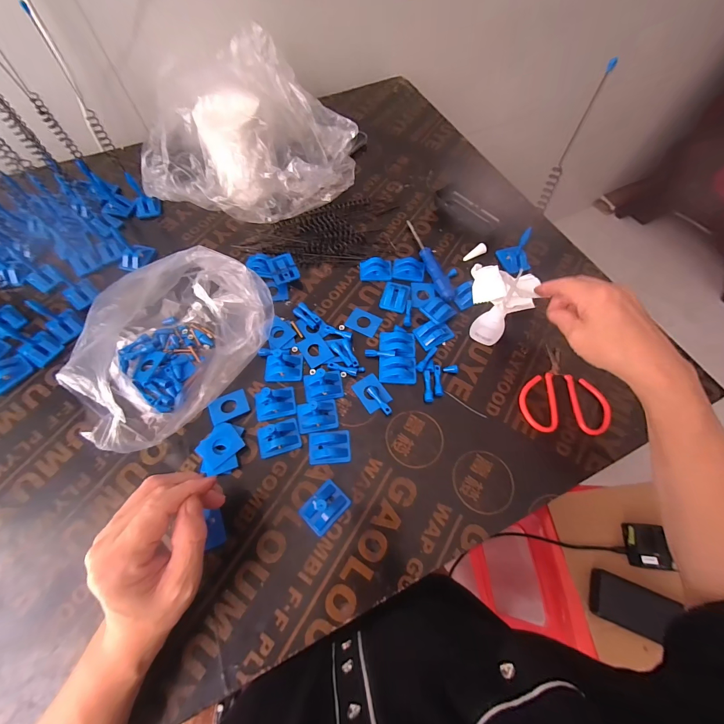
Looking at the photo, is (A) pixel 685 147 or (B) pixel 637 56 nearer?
(B) pixel 637 56

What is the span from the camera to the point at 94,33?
49.8 cm

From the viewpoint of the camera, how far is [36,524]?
322 mm

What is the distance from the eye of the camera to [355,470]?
347 mm

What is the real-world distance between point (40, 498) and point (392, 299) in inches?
17.44

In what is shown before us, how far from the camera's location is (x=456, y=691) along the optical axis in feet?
0.685

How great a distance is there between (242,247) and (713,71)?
2021mm

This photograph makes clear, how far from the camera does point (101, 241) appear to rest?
0.463 m

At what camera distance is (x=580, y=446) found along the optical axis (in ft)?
1.168

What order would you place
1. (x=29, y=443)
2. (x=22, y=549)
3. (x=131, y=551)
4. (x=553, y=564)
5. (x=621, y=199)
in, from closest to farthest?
1. (x=131, y=551)
2. (x=22, y=549)
3. (x=29, y=443)
4. (x=553, y=564)
5. (x=621, y=199)

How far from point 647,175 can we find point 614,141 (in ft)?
0.836

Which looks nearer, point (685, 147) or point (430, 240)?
point (430, 240)

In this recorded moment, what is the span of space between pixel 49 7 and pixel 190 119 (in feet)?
0.909

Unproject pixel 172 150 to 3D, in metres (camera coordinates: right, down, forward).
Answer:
(-0.256, -0.285, 0.439)

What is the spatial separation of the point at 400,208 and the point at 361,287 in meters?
0.169

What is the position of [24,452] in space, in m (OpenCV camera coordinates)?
(-0.367, 0.099, 0.354)

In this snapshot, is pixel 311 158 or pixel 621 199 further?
pixel 621 199

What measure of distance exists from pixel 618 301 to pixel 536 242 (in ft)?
0.758

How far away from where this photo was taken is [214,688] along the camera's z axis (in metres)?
0.271

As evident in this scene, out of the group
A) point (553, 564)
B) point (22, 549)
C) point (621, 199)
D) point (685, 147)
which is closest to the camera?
point (22, 549)

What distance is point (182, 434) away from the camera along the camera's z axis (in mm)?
362

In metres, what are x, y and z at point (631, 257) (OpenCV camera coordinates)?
(1.217, -0.473, 1.469)

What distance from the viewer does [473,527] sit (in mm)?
324
